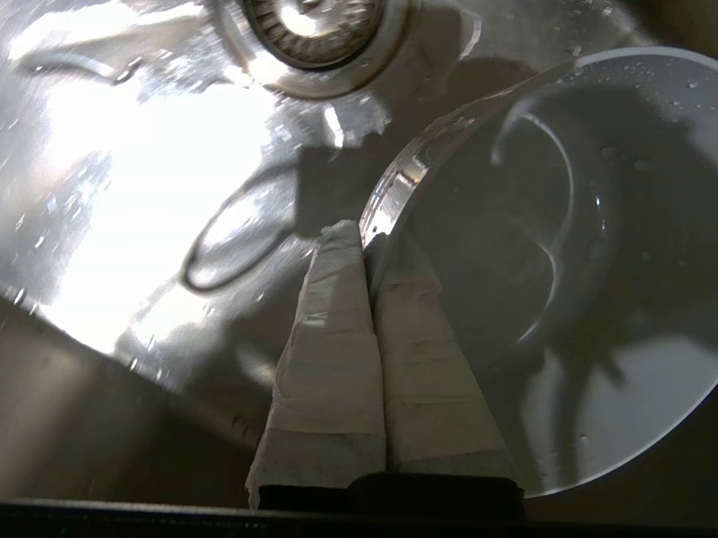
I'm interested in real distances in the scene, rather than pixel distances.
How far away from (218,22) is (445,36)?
0.137 meters

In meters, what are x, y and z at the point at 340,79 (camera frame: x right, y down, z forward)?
(-0.012, -0.117, 0.296)

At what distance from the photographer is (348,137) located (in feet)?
1.000

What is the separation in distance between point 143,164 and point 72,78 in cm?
6.2

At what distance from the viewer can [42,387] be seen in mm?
286

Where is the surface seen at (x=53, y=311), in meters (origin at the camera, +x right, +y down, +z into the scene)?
(-0.194, 0.027, 0.289)

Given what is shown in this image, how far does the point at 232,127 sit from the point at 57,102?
10.2 centimetres

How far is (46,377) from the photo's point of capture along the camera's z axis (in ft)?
0.945

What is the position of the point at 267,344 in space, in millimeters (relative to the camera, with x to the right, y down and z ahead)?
(-62, 51, 319)

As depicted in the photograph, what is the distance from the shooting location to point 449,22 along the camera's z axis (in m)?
0.299

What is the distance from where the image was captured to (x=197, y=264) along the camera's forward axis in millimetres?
302

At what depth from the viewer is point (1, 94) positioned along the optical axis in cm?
26.1

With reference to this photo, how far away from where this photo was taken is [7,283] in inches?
11.04

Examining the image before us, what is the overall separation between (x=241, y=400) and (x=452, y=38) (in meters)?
0.271

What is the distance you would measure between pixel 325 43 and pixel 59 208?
7.52 inches

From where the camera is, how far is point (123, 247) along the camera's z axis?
29.0 cm

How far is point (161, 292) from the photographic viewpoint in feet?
0.986

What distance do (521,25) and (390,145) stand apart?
4.30 inches
